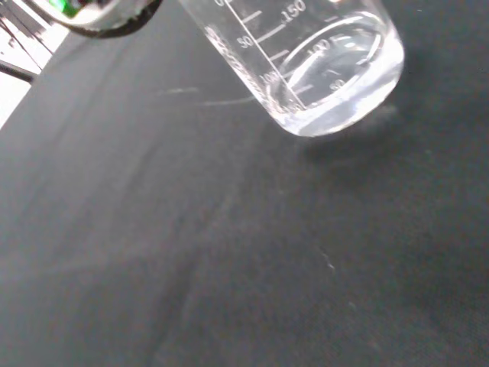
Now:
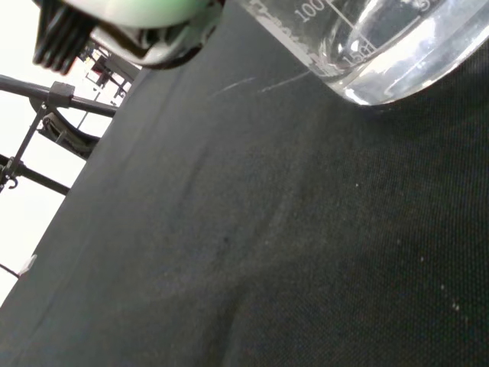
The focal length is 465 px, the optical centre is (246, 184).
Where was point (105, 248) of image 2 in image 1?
[46, 214]
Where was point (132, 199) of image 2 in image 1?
[73, 173]
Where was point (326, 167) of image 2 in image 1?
[261, 177]
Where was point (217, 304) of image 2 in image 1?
[176, 264]
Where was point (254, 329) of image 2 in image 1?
[208, 279]
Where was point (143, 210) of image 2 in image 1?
[88, 186]
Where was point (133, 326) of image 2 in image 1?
[94, 279]
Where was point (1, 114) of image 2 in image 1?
out of view
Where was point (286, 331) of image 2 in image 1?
[232, 280]
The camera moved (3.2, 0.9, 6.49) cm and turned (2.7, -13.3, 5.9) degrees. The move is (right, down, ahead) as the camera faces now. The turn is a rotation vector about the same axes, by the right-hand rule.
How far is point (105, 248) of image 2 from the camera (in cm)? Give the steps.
Match in image 1: (46, 214)
Lens distortion: small
Corrected for the turn = (46, 214) rotated by (-2.7, 13.3, -5.9) degrees = (168, 247)
Disparity in x = 168 - 105 = 63 px
Pixels from centre = 168 - 246 = -78 px
Depth = (focal length * move right - pixels from centre * move ahead) / disparity = (465 * 3.2 - (-78) * 6.49) / 63 = (1488 - (-506.22)) / 63 = 1994.22 / 63 = 31.7 cm
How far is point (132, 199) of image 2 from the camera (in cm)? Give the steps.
Match in image 1: (73, 173)
Lens distortion: small
Corrected for the turn = (73, 173) rotated by (-2.7, 13.3, -5.9) degrees = (189, 206)
Disparity in x = 189 - 132 = 57 px
Pixels from centre = 189 - 246 = -57 px
Depth = (focal length * move right - pixels from centre * move ahead) / disparity = (465 * 3.2 - (-57) * 6.49) / 57 = (1488 - (-369.93)) / 57 = 1857.93 / 57 = 32.6 cm
